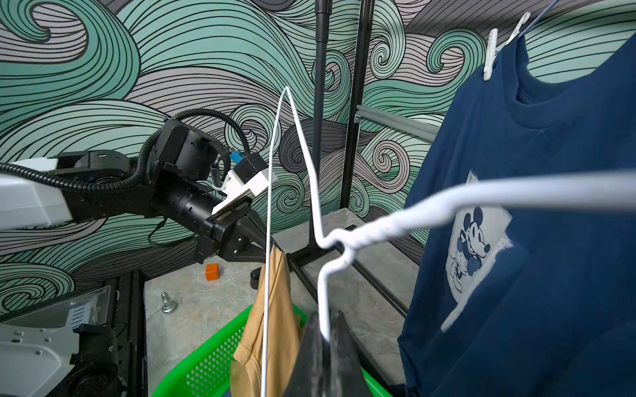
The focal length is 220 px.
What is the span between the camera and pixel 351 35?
0.689m

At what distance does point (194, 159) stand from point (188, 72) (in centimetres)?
31.2

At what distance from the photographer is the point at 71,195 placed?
243 millimetres

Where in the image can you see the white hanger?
[515,191]

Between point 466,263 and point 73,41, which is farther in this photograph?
point 73,41

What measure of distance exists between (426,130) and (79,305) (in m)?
0.951

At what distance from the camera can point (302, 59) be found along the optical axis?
63.9cm

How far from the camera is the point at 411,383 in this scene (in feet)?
1.452

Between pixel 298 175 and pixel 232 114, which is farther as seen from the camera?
pixel 298 175

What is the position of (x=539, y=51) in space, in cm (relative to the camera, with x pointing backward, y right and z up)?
(-41.1, 39.7, 25.0)

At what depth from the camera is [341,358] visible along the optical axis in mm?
69

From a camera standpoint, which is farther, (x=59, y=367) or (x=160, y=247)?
(x=160, y=247)

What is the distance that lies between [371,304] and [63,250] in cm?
75.5

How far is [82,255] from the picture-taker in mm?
543

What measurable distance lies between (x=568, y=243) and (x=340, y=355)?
18.0cm

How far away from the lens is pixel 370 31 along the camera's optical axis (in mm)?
693

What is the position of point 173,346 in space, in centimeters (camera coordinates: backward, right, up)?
(-47.8, -32.4, -30.0)

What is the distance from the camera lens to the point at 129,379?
0.418m
